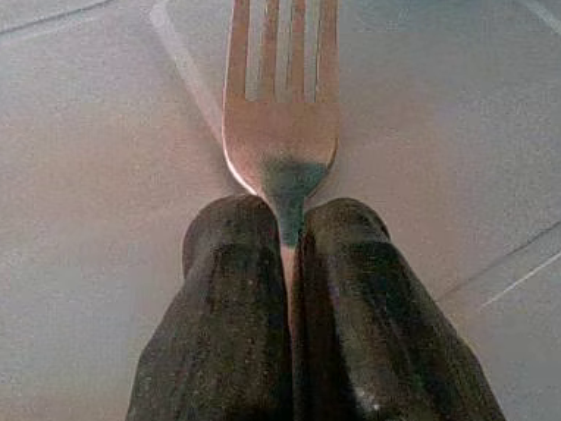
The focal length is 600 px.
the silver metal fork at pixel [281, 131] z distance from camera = 12.3 cm
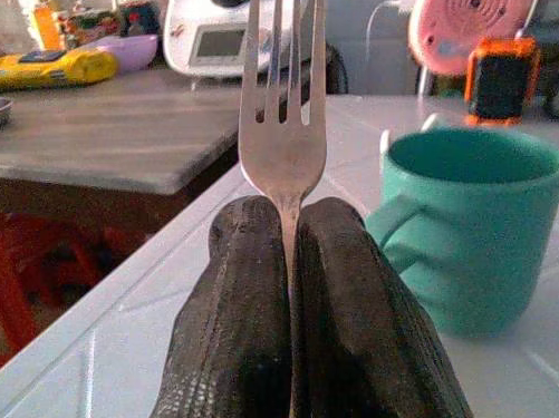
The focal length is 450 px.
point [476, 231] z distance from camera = 18.6 cm
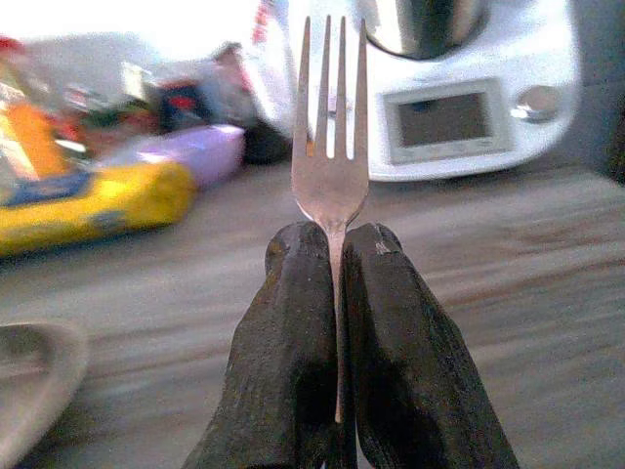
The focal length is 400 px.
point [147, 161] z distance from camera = 46.5 cm
